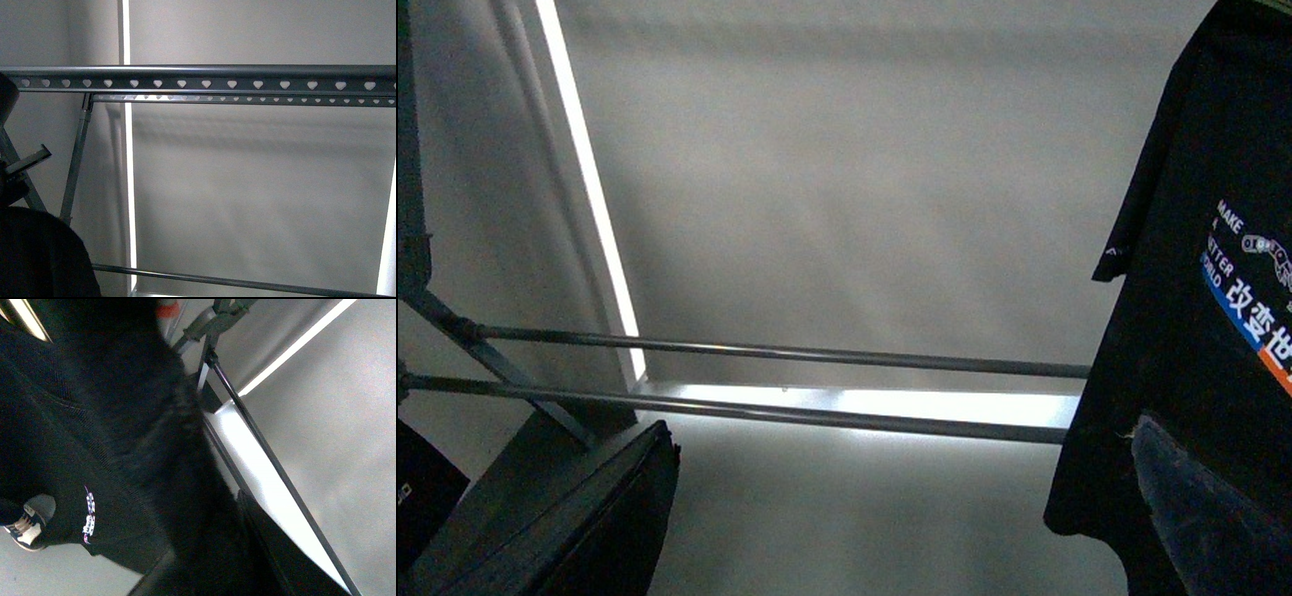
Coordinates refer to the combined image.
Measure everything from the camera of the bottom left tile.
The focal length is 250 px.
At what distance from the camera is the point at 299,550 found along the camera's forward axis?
68 millimetres

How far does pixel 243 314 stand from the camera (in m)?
0.702

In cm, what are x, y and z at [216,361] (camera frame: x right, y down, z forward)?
(6.3, -30.3, 83.8)

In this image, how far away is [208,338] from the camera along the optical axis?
30.11 inches

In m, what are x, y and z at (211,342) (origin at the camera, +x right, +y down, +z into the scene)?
(0.045, -0.346, 0.785)

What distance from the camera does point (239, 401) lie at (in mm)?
854

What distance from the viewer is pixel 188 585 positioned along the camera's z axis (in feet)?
0.184

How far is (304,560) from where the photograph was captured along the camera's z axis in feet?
0.213

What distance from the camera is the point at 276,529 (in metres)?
0.075

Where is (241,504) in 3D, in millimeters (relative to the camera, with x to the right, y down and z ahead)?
(16, 19, 89)

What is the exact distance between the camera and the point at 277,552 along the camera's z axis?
0.067 m

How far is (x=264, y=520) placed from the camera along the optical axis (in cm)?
7.9
